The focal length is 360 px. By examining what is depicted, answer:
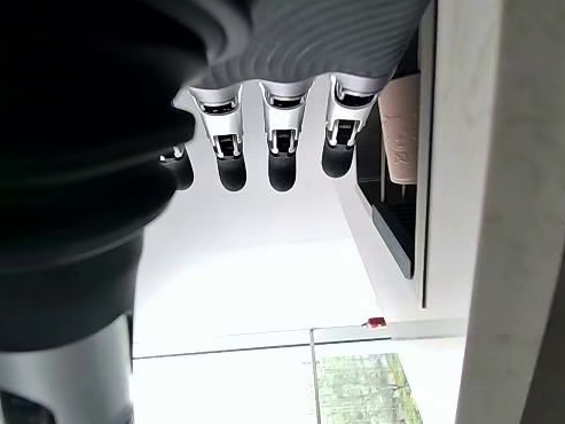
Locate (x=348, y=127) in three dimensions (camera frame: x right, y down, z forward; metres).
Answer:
(0.030, -0.039, 0.169)

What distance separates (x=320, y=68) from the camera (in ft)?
0.352

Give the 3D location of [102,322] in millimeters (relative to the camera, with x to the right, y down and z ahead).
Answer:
(-30, 19, 60)

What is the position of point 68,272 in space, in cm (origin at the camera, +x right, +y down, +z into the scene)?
(-3.2, 0.9, 5.2)

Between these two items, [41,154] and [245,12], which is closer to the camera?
[41,154]

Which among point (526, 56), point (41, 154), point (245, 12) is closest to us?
point (41, 154)

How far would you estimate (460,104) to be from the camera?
0.785ft

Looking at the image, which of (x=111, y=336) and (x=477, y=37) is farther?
(x=477, y=37)

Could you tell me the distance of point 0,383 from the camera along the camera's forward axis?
58mm

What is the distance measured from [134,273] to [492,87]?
0.673 ft

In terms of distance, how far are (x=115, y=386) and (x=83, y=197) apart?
4.0 cm

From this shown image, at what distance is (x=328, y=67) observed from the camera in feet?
0.351

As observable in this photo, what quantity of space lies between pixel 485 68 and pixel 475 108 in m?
0.026

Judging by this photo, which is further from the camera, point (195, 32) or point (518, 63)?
point (518, 63)

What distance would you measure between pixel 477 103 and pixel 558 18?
5.2 centimetres

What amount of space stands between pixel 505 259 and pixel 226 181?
19.1 centimetres

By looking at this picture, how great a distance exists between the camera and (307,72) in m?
0.108

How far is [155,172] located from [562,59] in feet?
0.697

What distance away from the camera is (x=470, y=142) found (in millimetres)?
232

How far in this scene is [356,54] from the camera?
0.334ft

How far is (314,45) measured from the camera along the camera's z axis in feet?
0.311

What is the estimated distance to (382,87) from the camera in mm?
130

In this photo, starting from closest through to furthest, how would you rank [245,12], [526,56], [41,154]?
1. [41,154]
2. [245,12]
3. [526,56]
